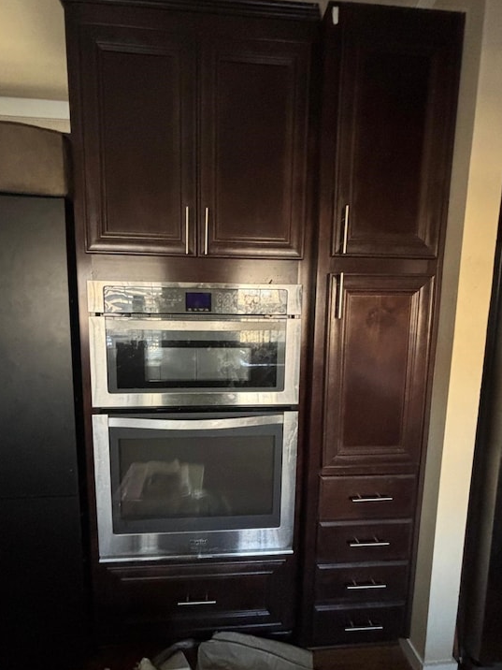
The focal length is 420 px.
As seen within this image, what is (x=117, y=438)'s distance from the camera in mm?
1536

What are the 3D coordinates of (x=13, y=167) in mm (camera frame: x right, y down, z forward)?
(-790, -556, 1382)

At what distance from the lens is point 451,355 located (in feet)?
4.92

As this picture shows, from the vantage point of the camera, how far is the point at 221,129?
1505 millimetres

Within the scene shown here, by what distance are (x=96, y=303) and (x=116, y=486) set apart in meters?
0.69

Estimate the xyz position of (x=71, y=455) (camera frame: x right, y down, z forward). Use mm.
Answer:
(-653, 437, 1478)

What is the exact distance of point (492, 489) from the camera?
1.54m

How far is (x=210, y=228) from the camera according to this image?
5.01 feet

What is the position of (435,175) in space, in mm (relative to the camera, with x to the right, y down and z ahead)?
(656, -568, 1557)

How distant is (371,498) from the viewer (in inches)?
65.0

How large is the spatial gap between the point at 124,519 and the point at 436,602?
48.8 inches

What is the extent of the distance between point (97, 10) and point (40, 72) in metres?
0.69

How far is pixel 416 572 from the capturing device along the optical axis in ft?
5.59

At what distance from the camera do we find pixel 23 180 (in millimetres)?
1382

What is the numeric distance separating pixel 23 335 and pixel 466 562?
6.15 feet

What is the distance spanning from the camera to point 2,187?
1.38 meters

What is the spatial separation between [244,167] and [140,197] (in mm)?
385

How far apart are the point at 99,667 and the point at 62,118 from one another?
2.54m
